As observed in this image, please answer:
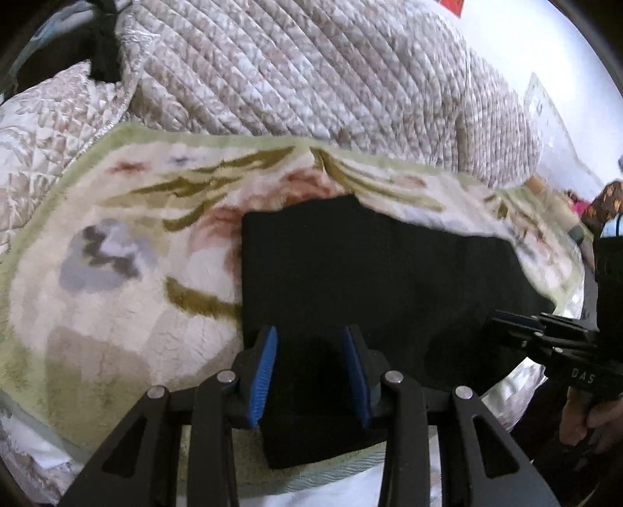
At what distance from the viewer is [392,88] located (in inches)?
15.68

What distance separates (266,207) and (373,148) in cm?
40.0

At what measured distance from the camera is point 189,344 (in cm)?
12.6

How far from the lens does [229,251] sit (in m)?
0.20

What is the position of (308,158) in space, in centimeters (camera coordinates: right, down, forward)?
(0.2, -16.8, 34.2)

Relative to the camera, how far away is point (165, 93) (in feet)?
1.01

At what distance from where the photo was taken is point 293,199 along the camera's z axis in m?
0.25

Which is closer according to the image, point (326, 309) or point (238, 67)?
point (326, 309)

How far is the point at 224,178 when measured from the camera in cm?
27.0

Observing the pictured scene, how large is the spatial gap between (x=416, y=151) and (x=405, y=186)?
0.849 feet

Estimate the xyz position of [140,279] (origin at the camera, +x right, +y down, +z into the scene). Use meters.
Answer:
(-0.123, 0.008, 0.144)

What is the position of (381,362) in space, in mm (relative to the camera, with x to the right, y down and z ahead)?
(31, 40, 91)

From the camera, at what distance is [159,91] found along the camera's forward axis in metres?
0.30

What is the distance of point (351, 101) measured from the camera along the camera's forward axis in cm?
42.5

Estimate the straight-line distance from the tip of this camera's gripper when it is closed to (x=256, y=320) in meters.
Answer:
0.03

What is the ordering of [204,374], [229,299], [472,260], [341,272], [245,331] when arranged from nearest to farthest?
1. [204,374]
2. [245,331]
3. [229,299]
4. [341,272]
5. [472,260]

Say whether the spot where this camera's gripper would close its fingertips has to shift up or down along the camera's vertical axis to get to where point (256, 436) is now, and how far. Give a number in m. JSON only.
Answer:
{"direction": "down", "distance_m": 0.052}

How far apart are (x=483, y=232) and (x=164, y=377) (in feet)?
1.66

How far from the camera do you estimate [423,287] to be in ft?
0.65

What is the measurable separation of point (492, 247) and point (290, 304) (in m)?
0.32

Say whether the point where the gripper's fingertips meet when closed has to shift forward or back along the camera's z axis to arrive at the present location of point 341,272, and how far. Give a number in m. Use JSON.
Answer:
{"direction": "forward", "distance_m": 0.051}

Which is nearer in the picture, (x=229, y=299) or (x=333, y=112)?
(x=229, y=299)

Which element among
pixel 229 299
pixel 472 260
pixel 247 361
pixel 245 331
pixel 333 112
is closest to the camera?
pixel 247 361

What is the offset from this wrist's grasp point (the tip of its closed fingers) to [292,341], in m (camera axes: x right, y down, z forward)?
(-0.009, 0.009, 0.007)

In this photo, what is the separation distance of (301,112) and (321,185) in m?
0.26

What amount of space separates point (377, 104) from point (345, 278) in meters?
0.46

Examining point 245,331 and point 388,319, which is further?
point 388,319
